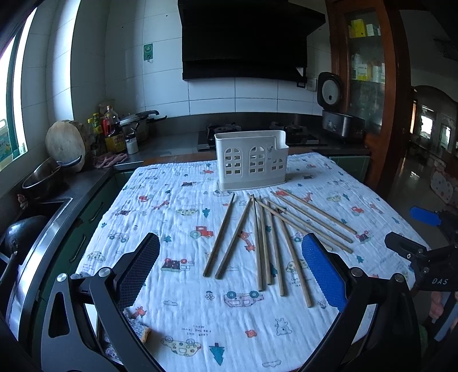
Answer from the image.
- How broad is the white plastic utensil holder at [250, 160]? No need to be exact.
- 19 cm
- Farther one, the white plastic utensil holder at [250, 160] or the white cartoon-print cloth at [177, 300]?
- the white plastic utensil holder
